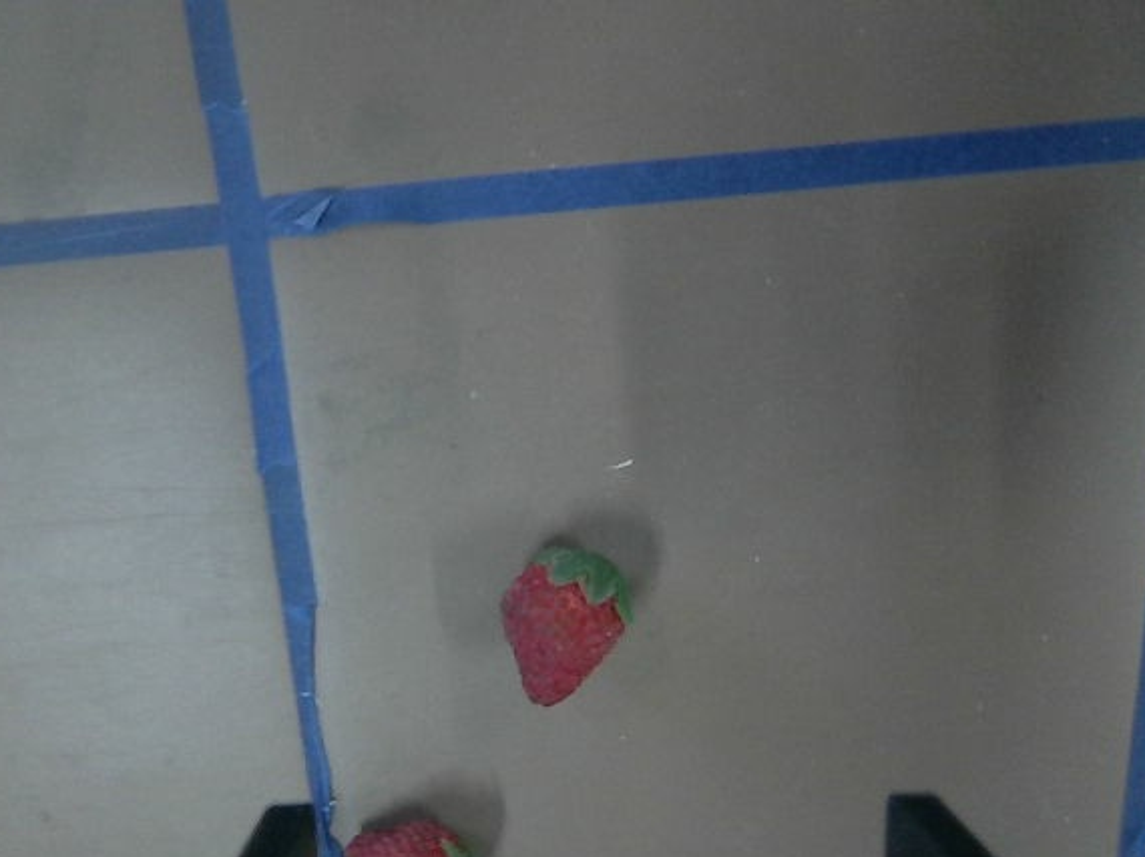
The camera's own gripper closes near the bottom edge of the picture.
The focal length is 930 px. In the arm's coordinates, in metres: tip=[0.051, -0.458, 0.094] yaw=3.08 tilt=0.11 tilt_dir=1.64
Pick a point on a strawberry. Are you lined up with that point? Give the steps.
Strawberry: at (565, 611)
Spot straight below the gripper: (573, 661)
Gap right in the image ≈ -0.002 m
Gap up in the image ≈ 0.012 m
Image right, in the arm's axes = (cos(yaw), sin(yaw)) = (cos(3.08), sin(3.08)) = (-0.998, 0.062)
Image up, in the arm's axes = (-sin(yaw), cos(yaw)) = (-0.062, -0.998)
Move = gap right × image right + gap up × image up = -0.002 × (-0.998, 0.062) + 0.012 × (-0.062, -0.998) = (0.001, -0.012) m
New position = tip + move = (0.051, -0.458) + (0.001, -0.012) = (0.052, -0.470) m
Distance to move = √(0.001² + (-0.012)²) = 0.012 m
Lined up (within 0.02 m)? 0.012 < 0.02, so yes
